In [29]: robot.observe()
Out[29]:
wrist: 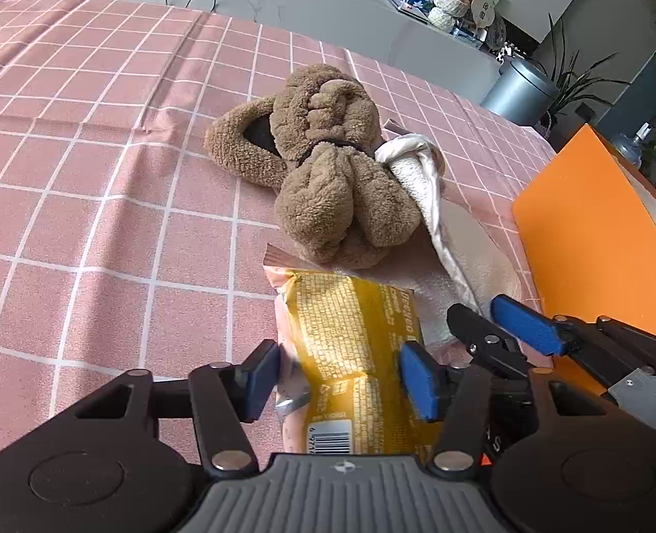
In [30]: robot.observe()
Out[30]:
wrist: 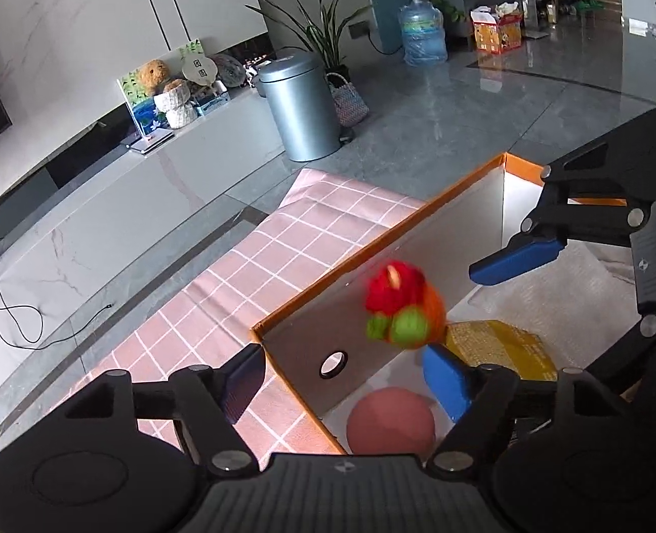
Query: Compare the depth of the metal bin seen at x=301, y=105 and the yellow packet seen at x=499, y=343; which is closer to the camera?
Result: the yellow packet
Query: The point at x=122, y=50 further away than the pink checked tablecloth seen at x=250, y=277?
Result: yes
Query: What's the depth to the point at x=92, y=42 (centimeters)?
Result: 103.3 cm
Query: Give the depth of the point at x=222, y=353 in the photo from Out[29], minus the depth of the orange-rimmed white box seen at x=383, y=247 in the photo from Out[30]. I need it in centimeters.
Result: -2.7 cm
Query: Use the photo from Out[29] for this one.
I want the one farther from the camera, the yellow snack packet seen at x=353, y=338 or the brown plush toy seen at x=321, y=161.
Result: the brown plush toy
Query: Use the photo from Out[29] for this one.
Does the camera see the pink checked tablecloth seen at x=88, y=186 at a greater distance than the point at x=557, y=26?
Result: no
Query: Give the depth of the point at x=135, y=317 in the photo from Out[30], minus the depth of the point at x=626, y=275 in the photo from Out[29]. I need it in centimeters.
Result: 86.8 cm
